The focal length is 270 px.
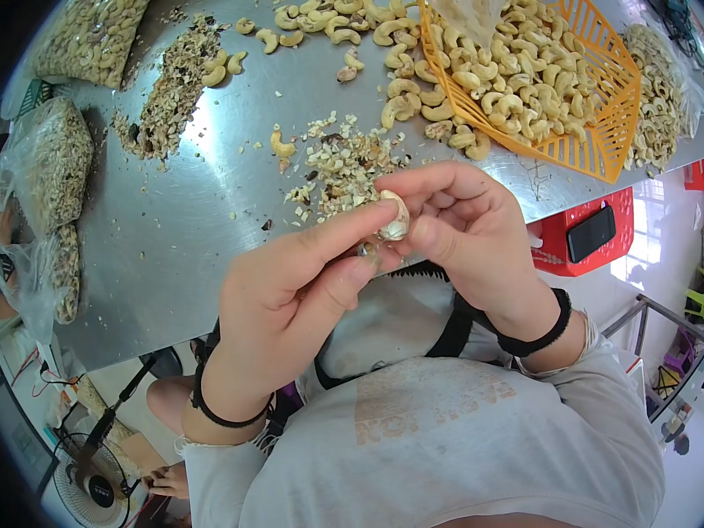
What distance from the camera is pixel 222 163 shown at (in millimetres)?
211

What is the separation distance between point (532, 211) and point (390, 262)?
171 millimetres

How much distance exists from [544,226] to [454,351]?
0.429 m

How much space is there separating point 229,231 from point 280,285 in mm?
149

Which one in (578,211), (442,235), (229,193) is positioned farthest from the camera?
(578,211)

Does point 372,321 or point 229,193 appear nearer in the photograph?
point 229,193

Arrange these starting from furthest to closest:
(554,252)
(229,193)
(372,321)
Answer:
(554,252), (372,321), (229,193)

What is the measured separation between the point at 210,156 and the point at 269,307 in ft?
0.593

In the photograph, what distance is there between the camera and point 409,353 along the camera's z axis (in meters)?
0.254

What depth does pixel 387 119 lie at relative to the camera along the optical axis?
0.188 meters

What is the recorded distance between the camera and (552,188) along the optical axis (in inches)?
7.94

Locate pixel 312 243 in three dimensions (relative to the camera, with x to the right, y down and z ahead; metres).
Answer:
(-0.016, -0.008, 0.109)

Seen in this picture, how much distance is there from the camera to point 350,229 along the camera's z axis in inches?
4.38

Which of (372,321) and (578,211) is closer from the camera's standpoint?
(372,321)

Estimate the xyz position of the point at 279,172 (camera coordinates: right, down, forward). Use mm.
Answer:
(-62, -76, 213)

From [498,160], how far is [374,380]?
0.728 ft

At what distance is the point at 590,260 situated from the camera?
439 mm

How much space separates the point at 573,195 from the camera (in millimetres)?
202

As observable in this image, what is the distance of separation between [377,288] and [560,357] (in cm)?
22.8

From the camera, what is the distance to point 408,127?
198 millimetres

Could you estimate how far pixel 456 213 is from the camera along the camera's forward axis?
0.477 ft

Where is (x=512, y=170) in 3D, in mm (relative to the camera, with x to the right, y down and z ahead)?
(142, -85, 201)
